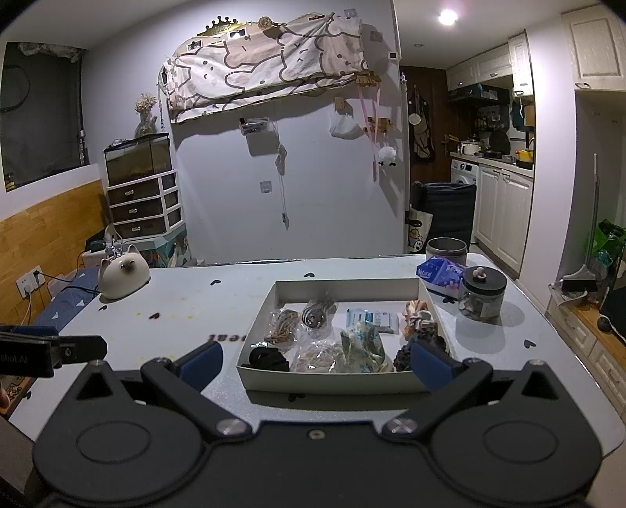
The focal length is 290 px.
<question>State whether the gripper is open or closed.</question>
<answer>Open.</answer>
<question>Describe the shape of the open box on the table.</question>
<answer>The open box is rectangular with low sides.</answer>
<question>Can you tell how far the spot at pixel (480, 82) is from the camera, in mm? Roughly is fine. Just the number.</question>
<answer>2073</answer>
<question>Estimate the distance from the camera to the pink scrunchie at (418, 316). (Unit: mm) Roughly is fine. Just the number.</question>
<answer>498</answer>
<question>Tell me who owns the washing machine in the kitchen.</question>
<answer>I can't tell who owns the washing machine from this photo.</answer>
